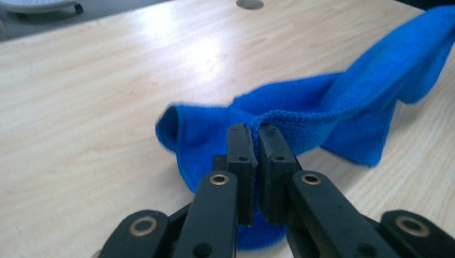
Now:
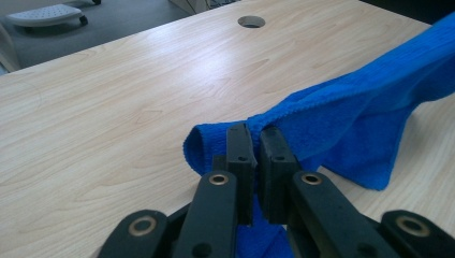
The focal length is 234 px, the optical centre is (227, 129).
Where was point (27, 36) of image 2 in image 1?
[20, 22]
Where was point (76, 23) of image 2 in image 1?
[71, 11]
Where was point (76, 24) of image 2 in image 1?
[71, 12]
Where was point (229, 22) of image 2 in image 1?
[227, 3]
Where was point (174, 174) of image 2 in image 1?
hidden
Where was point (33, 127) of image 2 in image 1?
[24, 95]
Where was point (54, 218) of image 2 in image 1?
[44, 180]
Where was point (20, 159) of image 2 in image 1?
[10, 124]
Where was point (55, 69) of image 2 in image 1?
[48, 41]
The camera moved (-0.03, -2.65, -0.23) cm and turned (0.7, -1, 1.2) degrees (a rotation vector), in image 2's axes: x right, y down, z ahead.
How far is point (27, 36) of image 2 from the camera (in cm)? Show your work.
Same point in image 1: (20, 22)
Lens distortion: small
With the camera's turn undone = (20, 22) rotated by (-0.7, 1, -1.2) degrees = (26, 31)
Parallax in y = 31 - 36 = -5 px, too small to triangulate
Depth by eye ≈ 148.2 cm
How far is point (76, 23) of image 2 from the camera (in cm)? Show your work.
Same point in image 1: (71, 11)
Lens distortion: small
With the camera's turn undone = (71, 11) rotated by (-0.7, 1, -1.2) degrees = (75, 19)
Parallax in y = 19 - 23 = -4 px, too small to triangulate
Depth by eye ≈ 160.2 cm
